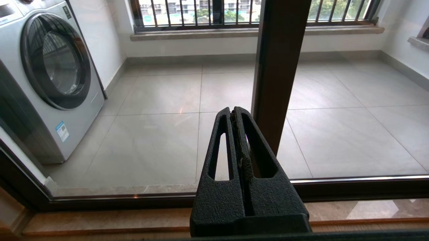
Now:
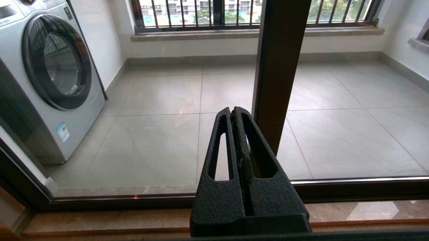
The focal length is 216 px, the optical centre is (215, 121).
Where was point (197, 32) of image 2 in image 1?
[196, 31]
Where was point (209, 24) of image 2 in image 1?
[209, 23]
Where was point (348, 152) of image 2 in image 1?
[348, 151]
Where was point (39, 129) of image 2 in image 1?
[38, 128]
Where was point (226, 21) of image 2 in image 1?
[226, 20]
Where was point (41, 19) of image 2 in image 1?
[39, 18]
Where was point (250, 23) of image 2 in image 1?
[250, 22]
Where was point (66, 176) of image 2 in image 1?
[65, 176]
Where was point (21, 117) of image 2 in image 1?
[20, 116]
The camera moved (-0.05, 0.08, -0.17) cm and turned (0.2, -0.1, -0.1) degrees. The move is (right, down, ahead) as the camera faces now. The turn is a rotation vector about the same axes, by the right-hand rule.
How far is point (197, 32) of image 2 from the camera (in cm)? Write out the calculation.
Same point in image 1: (196, 31)
Lens distortion: small
With the camera's turn undone = (196, 31) rotated by (-0.2, 0.1, 0.1) degrees = (197, 32)
Disparity in x = 197 - 197 = 0 px, too small to triangulate
Depth ≈ 187.7 cm
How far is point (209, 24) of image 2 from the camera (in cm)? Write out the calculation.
Same point in image 1: (209, 23)
Lens distortion: small
With the camera's turn undone = (209, 23) rotated by (-0.2, 0.1, 0.1) degrees = (210, 24)
Disparity in x = 210 - 209 = 1 px, too small to triangulate
Depth ≈ 194.1 cm
